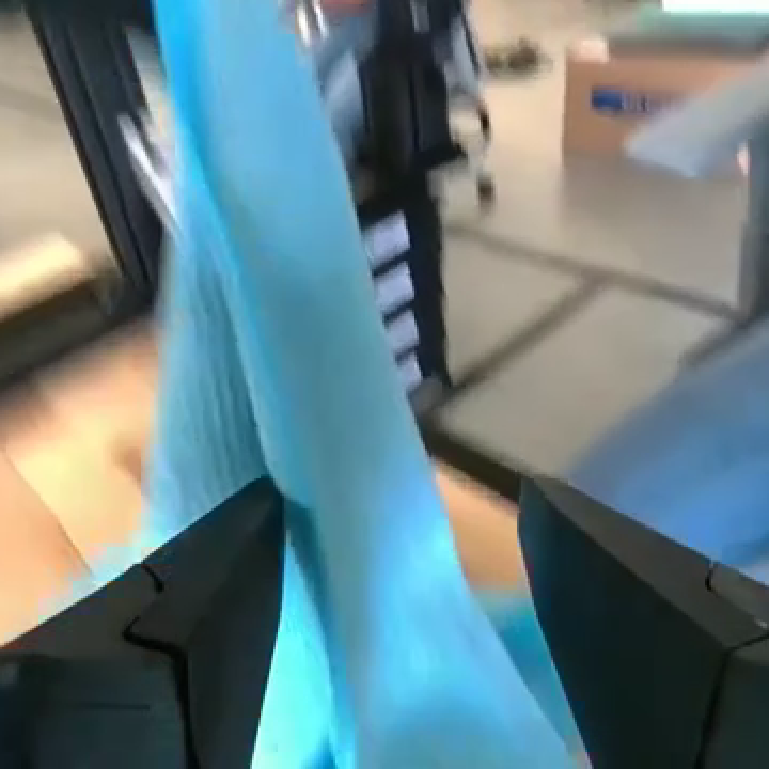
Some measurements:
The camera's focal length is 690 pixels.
[request] To come in line with the stationary gripper, must the light blue towel at column 325, row 445 move to the left? Answer in JSON.
[reply] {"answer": false}
[request] Relative to the light blue towel at column 325, row 445, is the white tag at column 385, row 236 farther from or closer to the camera? Answer in JSON.
[reply] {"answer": "farther"}
[request] Image question: is the light blue towel at column 325, row 445 up or down from the white tag at column 385, row 236? Answer in JSON.
[reply] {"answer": "down"}
